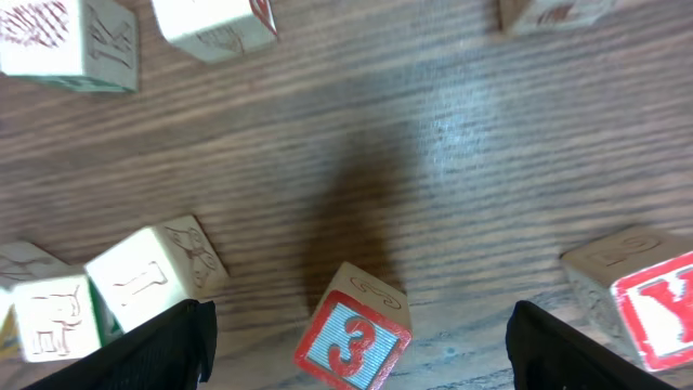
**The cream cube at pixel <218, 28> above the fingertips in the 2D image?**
yes

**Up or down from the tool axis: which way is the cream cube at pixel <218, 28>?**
up

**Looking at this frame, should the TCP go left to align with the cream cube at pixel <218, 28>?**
yes

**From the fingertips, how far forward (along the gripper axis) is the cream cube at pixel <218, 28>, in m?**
0.053 metres

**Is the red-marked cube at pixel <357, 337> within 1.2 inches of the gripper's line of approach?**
yes

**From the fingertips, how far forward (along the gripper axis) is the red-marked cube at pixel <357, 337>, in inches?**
0.3 inches

